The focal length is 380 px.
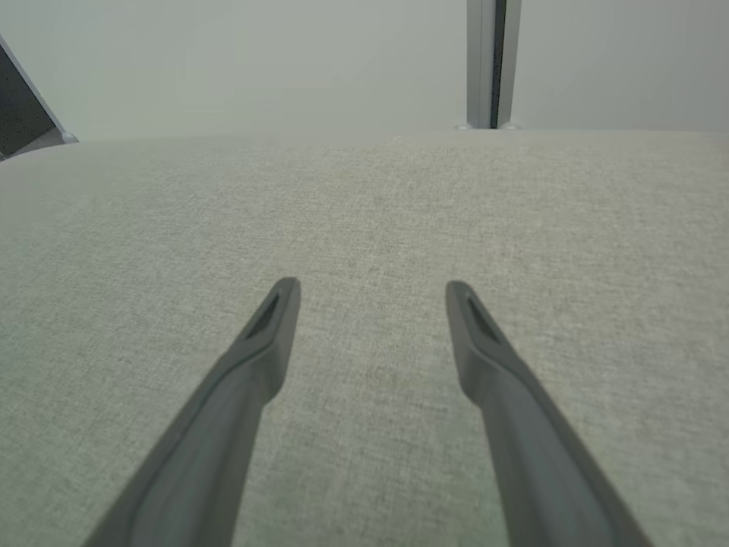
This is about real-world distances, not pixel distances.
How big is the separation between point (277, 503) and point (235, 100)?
27.99 inches

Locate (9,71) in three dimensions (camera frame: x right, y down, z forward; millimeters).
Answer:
(-1630, -928, 1658)

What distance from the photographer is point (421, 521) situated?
101 millimetres

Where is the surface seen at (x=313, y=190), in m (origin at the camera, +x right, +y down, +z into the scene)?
(-0.033, -0.054, 0.240)

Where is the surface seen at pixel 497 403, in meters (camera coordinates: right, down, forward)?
(0.026, 0.025, 0.071)

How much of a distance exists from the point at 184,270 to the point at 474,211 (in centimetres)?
15.6

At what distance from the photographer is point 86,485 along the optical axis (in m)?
0.125

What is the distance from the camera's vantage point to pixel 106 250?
0.227m

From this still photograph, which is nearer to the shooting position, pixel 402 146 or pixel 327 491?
pixel 327 491

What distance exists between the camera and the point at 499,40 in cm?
47.2

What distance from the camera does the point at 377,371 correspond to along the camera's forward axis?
0.134 metres

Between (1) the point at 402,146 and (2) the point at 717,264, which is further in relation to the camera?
(1) the point at 402,146

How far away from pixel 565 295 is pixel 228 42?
0.670m

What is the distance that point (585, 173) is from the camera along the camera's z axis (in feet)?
0.688

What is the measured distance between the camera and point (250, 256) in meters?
0.197

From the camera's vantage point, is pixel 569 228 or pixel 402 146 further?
pixel 402 146

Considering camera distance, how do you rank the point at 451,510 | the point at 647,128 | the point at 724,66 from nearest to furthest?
1. the point at 451,510
2. the point at 724,66
3. the point at 647,128

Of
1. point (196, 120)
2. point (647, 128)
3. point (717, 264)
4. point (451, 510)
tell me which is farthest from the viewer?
point (196, 120)

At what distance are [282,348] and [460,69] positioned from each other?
53.6 cm

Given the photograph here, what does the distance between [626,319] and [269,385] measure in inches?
5.01

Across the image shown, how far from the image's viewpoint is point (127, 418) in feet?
0.458

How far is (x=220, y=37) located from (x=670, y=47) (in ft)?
2.083

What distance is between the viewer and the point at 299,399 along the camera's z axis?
132 mm
